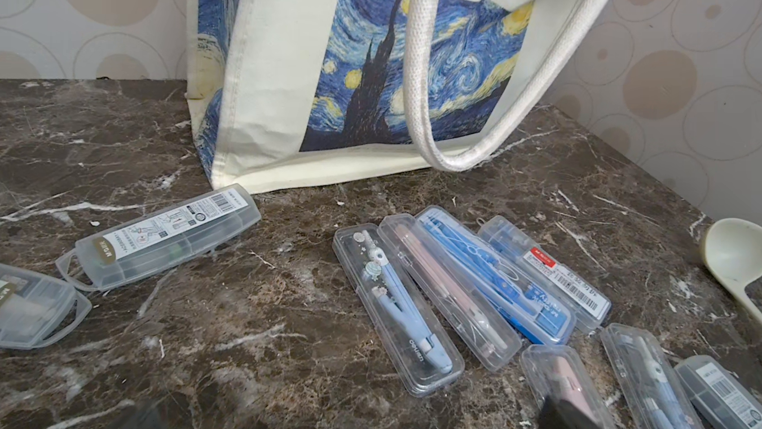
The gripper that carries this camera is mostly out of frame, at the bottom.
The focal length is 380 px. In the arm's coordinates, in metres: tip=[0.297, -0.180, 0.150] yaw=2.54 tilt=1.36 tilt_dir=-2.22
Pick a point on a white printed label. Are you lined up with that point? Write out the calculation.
White printed label: at (183, 218)
Going straight down, the gripper lands: below the image
Offset right in the image ≈ -0.105 m
Offset up in the image ≈ 0.179 m
Image right, in the arm's axes = (cos(yaw), sin(yaw)) = (cos(2.54), sin(2.54)) = (-0.824, 0.566)
Image up, in the arm's axes = (-sin(yaw), cos(yaw)) = (-0.566, -0.824)
Move = offset right × image right + offset up × image up = -0.105 × (-0.824, 0.566) + 0.179 × (-0.566, -0.824) = (-0.015, -0.207) m
Target = tip + move = (0.297, -0.180) + (-0.015, -0.207) = (0.282, -0.387) m
Distance to move = √((-0.015)² + (-0.207)²) = 0.208 m
Lined up (within 0.02 m)? 0.208 ≥ 0.02, so no
